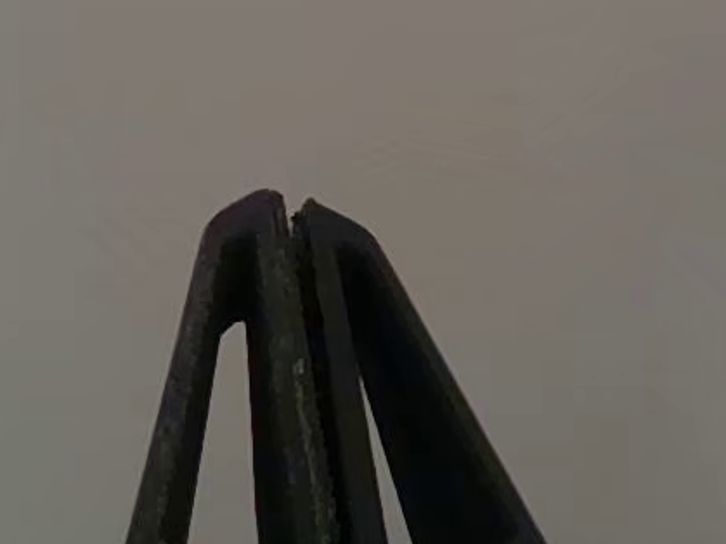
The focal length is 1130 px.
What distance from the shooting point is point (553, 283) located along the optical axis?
57.0 cm

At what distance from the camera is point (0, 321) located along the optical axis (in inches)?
22.17

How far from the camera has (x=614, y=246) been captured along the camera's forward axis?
557 millimetres

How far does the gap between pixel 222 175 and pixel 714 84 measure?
214 mm

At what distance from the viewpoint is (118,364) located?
0.590 m

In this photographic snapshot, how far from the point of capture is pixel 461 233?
0.546 meters

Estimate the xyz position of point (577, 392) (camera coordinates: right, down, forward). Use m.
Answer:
(0.110, 0.066, 0.622)

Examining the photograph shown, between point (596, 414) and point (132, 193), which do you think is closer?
point (132, 193)

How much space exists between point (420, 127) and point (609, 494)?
287mm

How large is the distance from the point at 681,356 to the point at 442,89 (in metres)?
0.211

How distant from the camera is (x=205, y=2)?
17.94 inches

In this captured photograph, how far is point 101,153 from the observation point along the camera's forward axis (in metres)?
0.500

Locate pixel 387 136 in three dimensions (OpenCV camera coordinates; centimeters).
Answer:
(0.8, -5.9, 50.6)

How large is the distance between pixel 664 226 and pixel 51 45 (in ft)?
0.962

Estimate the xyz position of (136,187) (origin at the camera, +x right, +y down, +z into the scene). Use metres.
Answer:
(-0.106, -0.038, 0.513)

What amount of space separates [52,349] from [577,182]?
27.6cm

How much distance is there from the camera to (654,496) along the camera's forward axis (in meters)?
0.686

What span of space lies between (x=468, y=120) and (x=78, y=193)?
0.180 meters

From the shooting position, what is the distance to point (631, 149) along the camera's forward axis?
1.707 feet
